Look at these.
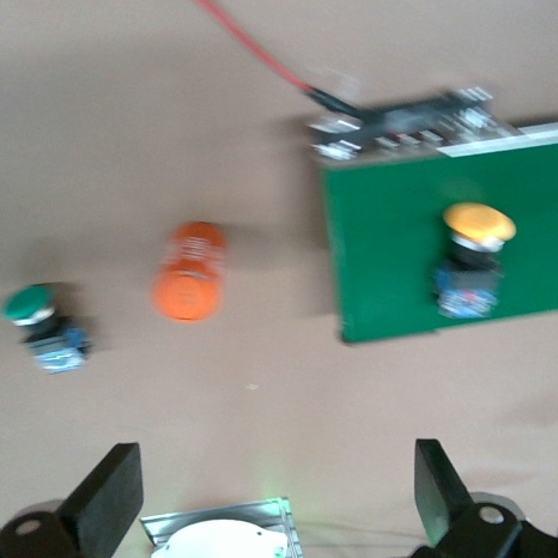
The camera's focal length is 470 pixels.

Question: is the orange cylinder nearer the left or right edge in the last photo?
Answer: Left

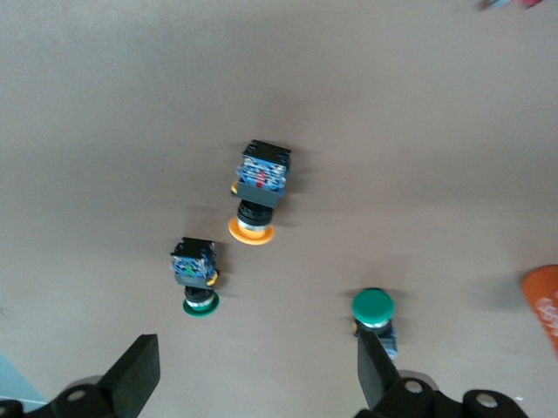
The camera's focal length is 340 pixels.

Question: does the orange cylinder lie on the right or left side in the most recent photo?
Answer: Right

